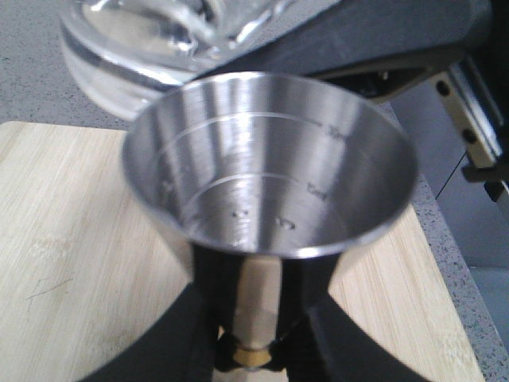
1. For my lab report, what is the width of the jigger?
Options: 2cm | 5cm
5cm
